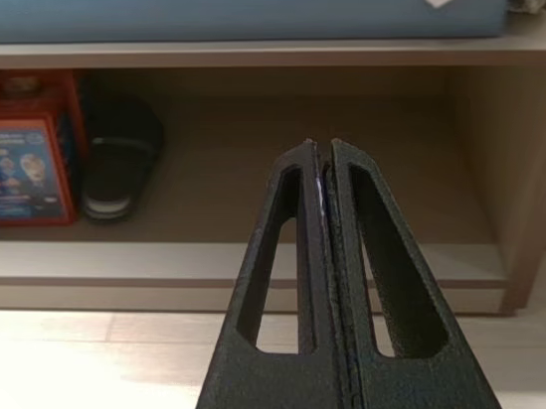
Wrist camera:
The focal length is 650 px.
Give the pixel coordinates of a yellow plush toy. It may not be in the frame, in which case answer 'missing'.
missing
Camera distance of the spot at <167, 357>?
906 mm
